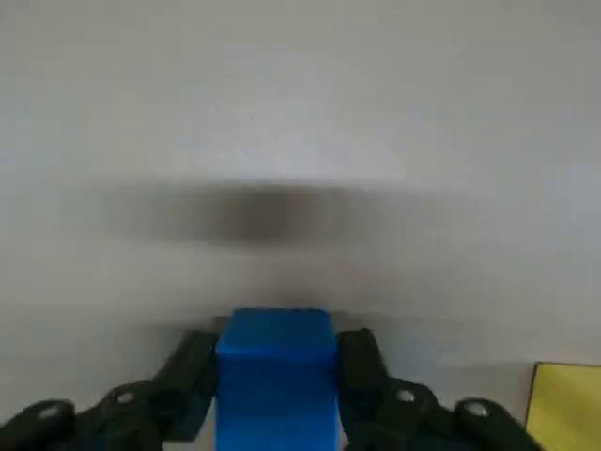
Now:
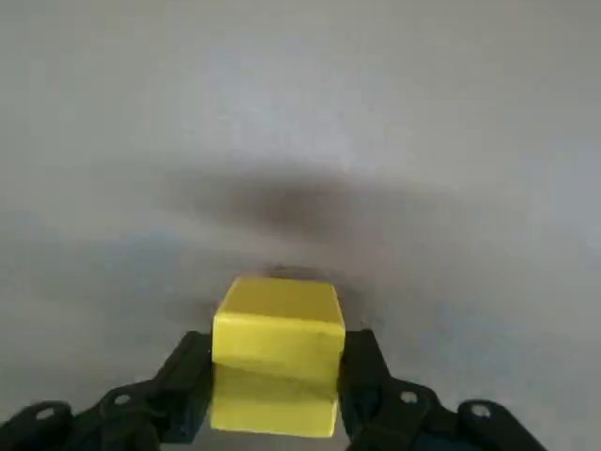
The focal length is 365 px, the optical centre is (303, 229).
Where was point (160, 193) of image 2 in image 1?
[421, 312]
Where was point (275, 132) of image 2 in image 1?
[548, 227]
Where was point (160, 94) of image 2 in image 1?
[418, 202]
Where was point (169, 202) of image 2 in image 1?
[431, 320]
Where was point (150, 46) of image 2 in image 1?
[406, 151]
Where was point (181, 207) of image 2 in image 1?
[445, 324]
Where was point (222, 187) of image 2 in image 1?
[490, 295]
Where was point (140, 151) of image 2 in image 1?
[397, 269]
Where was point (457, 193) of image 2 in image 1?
out of view
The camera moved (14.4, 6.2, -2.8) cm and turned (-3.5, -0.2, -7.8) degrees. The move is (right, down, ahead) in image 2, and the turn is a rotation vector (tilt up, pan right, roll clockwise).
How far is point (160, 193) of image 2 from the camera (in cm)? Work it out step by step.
Same point in image 1: (421, 312)
Lens distortion: small
Corrected for the turn = (421, 312) rotated by (3.5, 0.2, 7.8) degrees = (410, 304)
Disparity in x = 410 - 160 = 250 px
Pixels from centre = 410 - 303 = 107 px
Depth = (focal length * move right - pixels from centre * move ahead) / disparity = (365 * 14.4 - 107 * (-2.8)) / 250 = (5256 - (-299.6)) / 250 = 5555.6 / 250 = 22.2 cm
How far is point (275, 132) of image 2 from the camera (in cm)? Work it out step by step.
Same point in image 1: (548, 227)
Lens distortion: small
Corrected for the turn = (548, 227) rotated by (3.5, 0.2, 7.8) degrees = (549, 238)
Disparity in x = 549 - 275 = 274 px
Pixels from centre = 549 - 303 = 246 px
Depth = (focal length * move right - pixels from centre * move ahead) / disparity = (365 * 14.4 - 246 * (-2.8)) / 274 = (5256 - (-688.8)) / 274 = 5944.8 / 274 = 21.7 cm
